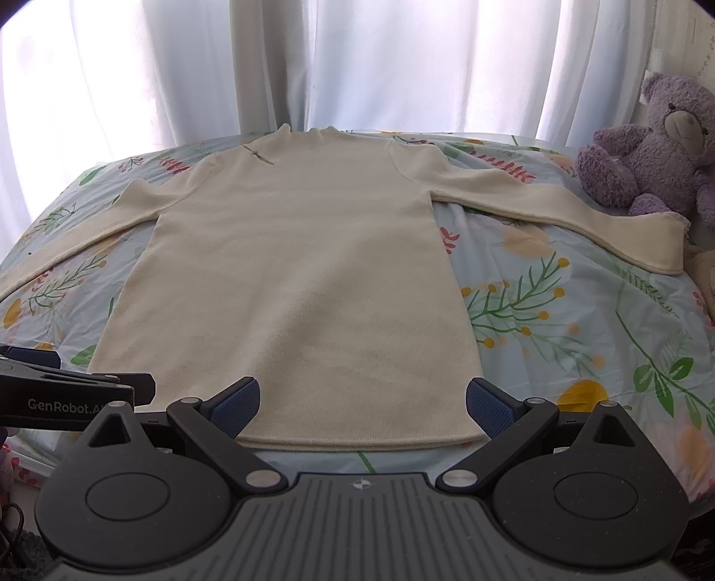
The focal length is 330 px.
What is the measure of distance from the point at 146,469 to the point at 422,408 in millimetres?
220

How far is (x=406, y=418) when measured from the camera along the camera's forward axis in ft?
0.794

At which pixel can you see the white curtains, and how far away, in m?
[380, 62], 0.529 m

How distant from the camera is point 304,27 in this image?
1.530 feet

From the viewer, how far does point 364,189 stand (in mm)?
443

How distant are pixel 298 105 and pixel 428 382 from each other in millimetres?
608

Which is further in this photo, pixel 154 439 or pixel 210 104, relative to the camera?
pixel 210 104

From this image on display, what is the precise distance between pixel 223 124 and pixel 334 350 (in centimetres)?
59.9

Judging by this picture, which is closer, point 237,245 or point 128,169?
point 237,245

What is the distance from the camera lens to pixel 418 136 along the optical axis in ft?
2.006

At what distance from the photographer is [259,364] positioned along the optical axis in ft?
0.890

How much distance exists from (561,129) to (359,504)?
808 mm

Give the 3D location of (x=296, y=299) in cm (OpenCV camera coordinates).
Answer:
(-6.3, -0.3, 31.7)

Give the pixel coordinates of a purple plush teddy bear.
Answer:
[657, 148]

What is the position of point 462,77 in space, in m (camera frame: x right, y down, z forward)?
(0.200, -0.450, 0.538)

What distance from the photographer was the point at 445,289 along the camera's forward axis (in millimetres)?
323

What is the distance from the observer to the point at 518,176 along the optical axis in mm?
475

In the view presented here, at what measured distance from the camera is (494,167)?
49.1 cm

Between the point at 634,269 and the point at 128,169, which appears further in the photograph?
the point at 128,169
